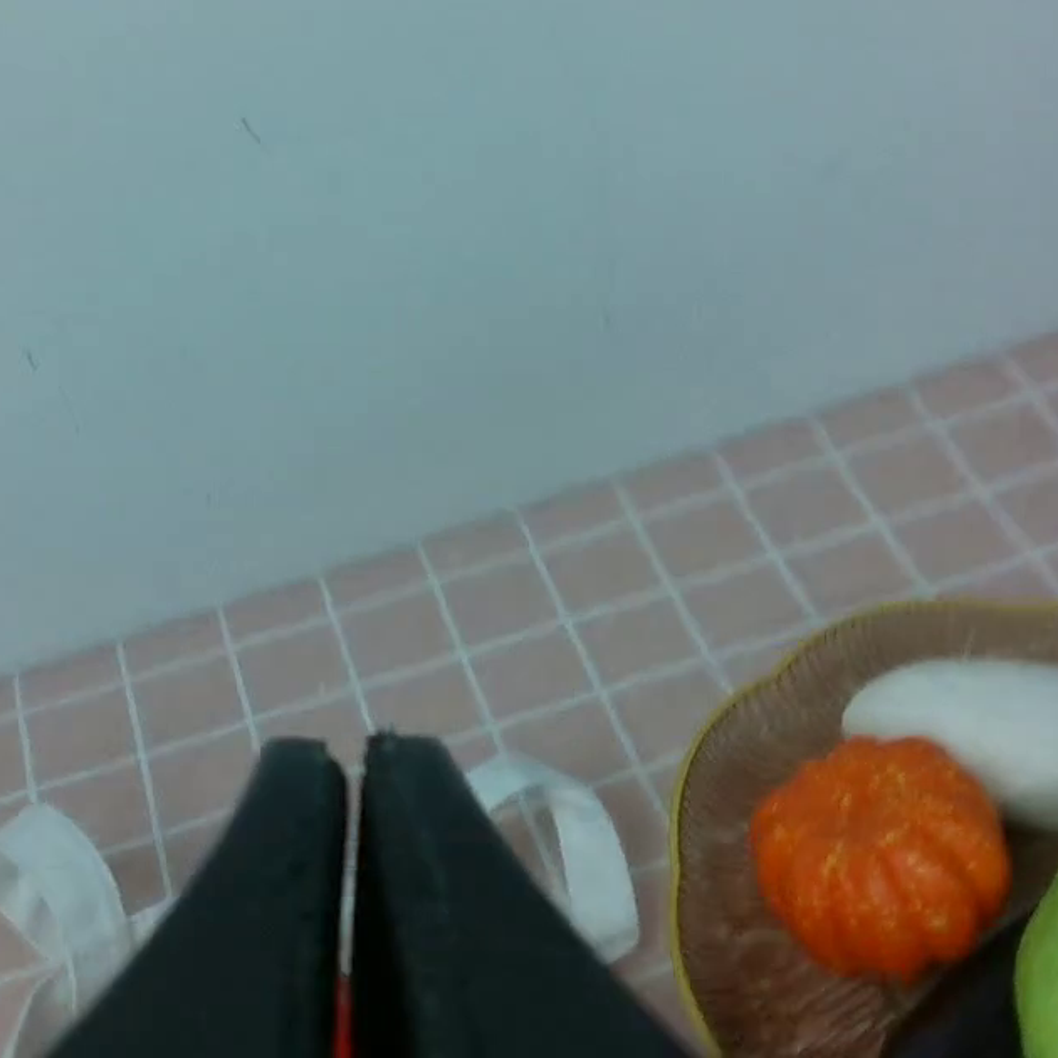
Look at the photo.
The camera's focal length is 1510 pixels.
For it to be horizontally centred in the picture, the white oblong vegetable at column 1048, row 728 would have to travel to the left.
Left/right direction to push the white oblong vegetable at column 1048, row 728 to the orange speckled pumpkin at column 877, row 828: left.
